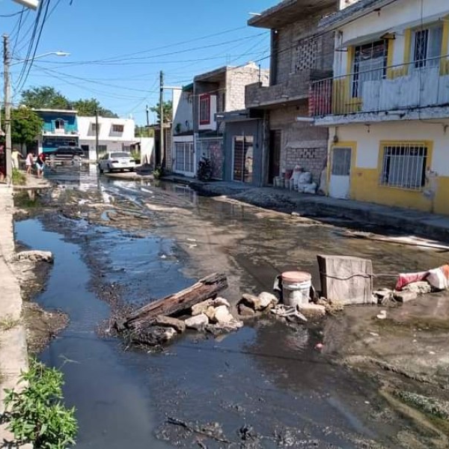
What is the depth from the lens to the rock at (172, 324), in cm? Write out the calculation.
Opposite edges: (156, 317), (185, 328)
Real size across the view: about 39.3 cm
Apparent size = sqrt((185 - 156)^2 + (328 - 317)^2) = 31 px
Focal length: about 470 px
Distance from the camera = focal length * real size / apparent size = 470 * 39.3 / 31 = 595.8 cm
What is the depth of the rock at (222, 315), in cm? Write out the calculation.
Opposite edges: (213, 317), (234, 317)
Real size across the view: about 28.2 cm
Apparent size = 234 - 213 = 21 px
Distance from the camera = focal length * real size / apparent size = 470 * 28.2 / 21 = 631.1 cm
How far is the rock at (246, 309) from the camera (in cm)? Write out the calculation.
Opposite edges: (237, 306), (254, 314)
Real size across the view: about 27.1 cm
Apparent size = sqrt((254 - 237)^2 + (314 - 306)^2) = 19 px
Distance from the camera = focal length * real size / apparent size = 470 * 27.1 / 19 = 670.4 cm
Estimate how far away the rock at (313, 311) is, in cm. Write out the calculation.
Opposite edges: (298, 311), (325, 308)
Real size across the view: about 37.8 cm
Apparent size = sqrt((325 - 298)^2 + (311 - 308)^2) = 27 px
Distance from the camera = focal length * real size / apparent size = 470 * 37.8 / 27 = 658.0 cm
